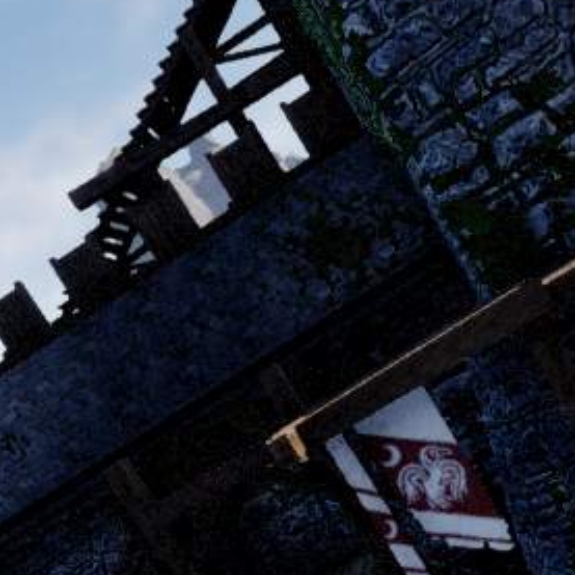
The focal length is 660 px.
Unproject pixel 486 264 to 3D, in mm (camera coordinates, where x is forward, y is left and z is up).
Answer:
(11260, -3406, 311)

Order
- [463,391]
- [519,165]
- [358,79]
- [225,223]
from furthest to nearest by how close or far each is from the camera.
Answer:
1. [225,223]
2. [463,391]
3. [358,79]
4. [519,165]

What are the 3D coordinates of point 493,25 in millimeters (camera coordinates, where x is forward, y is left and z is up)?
(11368, -3332, 3968)

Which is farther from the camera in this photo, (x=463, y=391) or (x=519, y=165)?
(x=463, y=391)

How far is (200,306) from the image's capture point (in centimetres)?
1403

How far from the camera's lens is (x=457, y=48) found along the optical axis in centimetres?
1148

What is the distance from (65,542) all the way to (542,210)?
39.3 feet

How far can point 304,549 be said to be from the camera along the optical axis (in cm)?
1376

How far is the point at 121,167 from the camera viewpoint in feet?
51.6

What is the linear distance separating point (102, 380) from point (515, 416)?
8466 millimetres

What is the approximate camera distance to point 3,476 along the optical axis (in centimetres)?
1431

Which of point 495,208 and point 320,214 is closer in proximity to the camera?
point 495,208

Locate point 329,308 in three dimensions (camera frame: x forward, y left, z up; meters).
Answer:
(13.65, -0.90, -0.53)

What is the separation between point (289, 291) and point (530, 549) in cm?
682

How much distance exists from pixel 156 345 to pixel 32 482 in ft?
13.2

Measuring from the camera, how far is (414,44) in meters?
11.6

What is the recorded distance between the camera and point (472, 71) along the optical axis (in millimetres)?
11402

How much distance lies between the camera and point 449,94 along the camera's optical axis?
1147 cm

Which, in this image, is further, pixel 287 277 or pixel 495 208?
pixel 287 277

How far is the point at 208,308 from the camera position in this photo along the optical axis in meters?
14.0

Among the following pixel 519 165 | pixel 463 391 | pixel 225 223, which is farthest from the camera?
pixel 225 223

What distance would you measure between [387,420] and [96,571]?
358 inches

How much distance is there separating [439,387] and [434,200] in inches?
162
